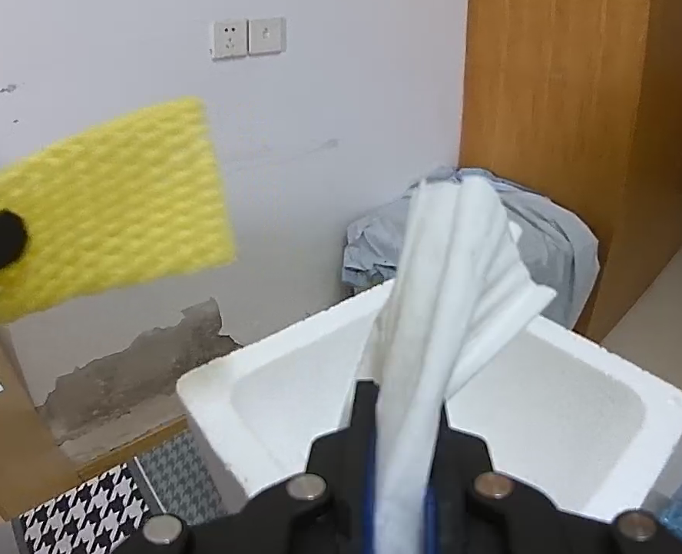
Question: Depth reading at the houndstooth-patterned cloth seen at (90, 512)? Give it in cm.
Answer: 30.4 cm, roughly.

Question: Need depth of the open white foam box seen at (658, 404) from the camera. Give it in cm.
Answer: Looks like 17.3 cm.

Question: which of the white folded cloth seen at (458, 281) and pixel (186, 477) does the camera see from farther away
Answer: Pixel (186, 477) is further.

